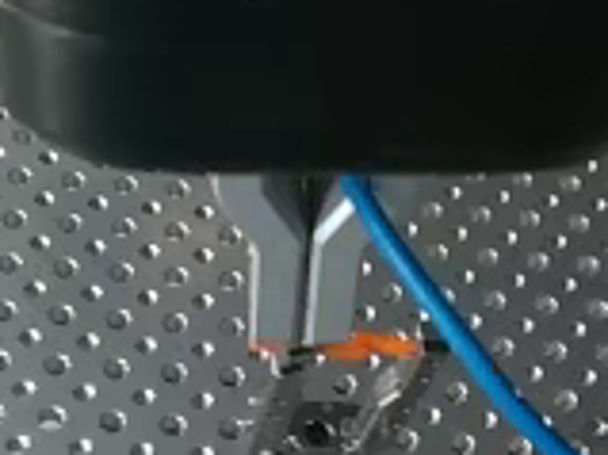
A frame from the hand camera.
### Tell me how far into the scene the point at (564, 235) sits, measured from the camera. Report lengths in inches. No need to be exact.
roughly 18 in

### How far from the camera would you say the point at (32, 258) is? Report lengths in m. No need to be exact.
roughly 0.41 m

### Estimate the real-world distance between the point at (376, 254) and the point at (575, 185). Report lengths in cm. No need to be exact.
roughly 10 cm

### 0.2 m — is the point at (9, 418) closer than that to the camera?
no

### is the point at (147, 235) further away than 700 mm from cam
no

